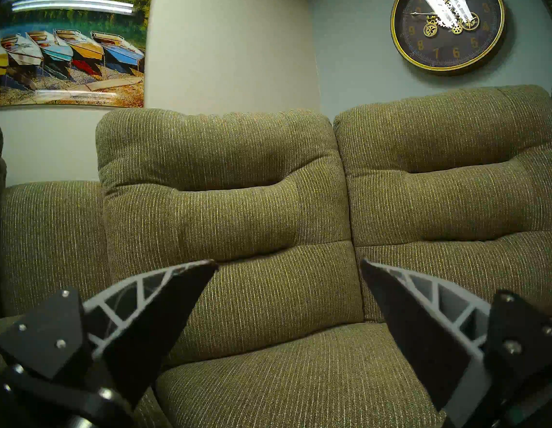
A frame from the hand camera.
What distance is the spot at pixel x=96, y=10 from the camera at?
75 centimetres or so.
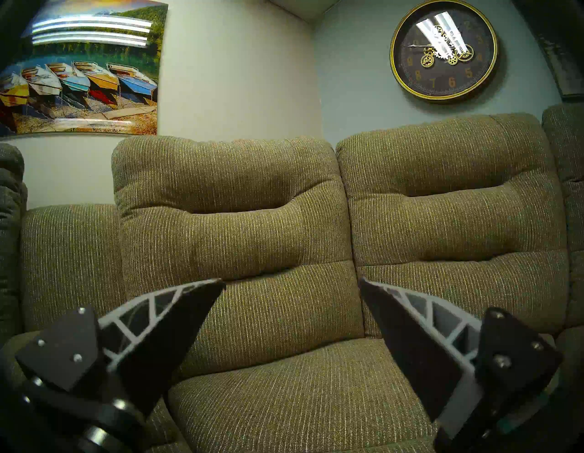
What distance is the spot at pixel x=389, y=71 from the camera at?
121 centimetres or so.
